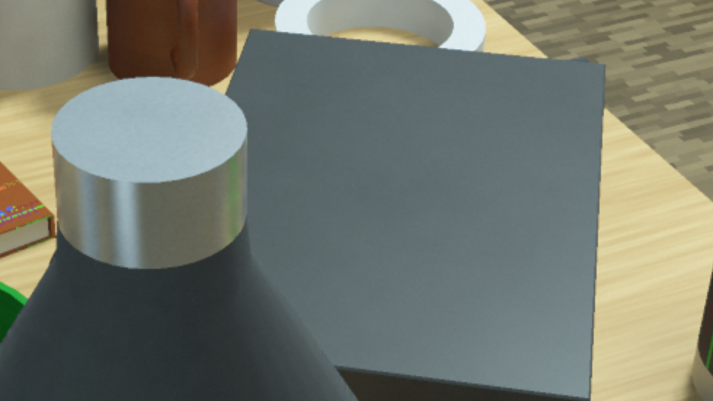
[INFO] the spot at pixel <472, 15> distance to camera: 35.0in
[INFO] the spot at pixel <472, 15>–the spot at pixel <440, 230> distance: 11.3in
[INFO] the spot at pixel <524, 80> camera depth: 28.1in
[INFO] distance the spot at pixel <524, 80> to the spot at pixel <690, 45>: 83.1in
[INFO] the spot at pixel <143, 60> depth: 33.5in
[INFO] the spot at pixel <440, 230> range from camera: 24.6in
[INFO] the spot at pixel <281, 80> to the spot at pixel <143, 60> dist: 6.5in
